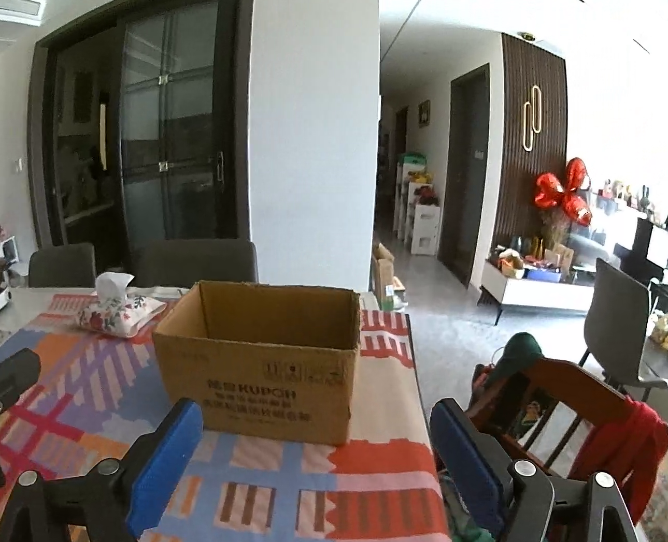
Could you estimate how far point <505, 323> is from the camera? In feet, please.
roughly 7.2 feet

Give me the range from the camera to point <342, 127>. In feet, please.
roughly 4.5 feet

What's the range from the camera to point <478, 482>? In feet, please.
roughly 0.2 feet

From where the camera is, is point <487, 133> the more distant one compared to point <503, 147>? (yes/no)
yes

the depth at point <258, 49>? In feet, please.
roughly 4.0 feet

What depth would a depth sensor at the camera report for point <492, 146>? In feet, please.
roughly 7.4 feet

